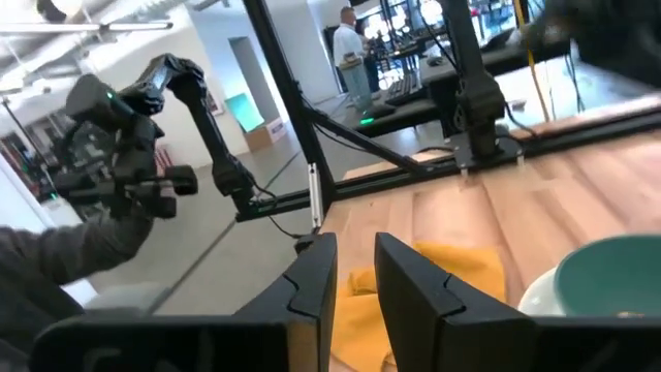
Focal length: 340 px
1. Out of the spot at pixel (618,281) and the spot at pixel (135,344), which is closer in?
the spot at pixel (135,344)
2. In terms of distance to the camera, which is greater: the spot at pixel (347,137) or the spot at pixel (63,84)?
the spot at pixel (63,84)
3. depth check: the spot at pixel (548,22) vs the spot at pixel (37,58), which is farther
the spot at pixel (37,58)
4. So is the spot at pixel (295,20) further from the camera than 4000 mm, would you say?
yes
